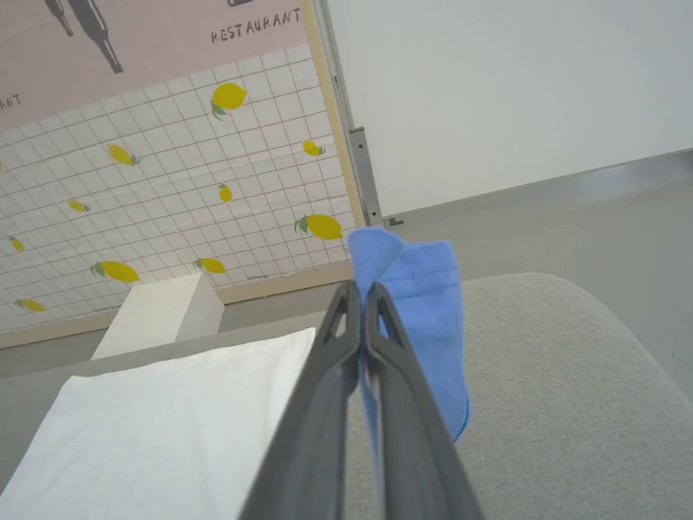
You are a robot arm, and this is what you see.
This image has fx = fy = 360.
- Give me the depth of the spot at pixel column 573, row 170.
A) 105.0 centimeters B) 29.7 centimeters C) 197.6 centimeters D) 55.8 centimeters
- A
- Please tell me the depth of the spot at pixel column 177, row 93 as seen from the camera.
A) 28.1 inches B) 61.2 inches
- A
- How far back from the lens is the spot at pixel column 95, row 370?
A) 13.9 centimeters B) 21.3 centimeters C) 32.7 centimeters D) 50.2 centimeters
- D
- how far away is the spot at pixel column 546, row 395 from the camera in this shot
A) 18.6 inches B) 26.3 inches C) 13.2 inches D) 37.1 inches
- C
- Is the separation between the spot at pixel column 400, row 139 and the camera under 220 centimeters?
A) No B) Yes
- B
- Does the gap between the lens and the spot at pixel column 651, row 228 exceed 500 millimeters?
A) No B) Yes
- B
